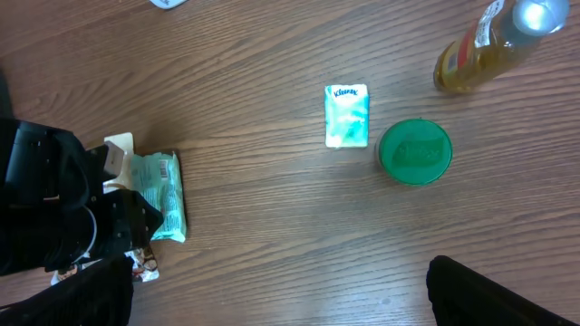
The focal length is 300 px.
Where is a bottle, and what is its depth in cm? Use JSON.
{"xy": [476, 50], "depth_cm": 23.8}
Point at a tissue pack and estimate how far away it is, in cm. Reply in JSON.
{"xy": [347, 115], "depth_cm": 35.0}
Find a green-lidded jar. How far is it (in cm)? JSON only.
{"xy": [414, 151], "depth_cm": 28.3}
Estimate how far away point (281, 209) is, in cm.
40.4
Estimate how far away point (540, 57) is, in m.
0.326
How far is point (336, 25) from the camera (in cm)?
37.2
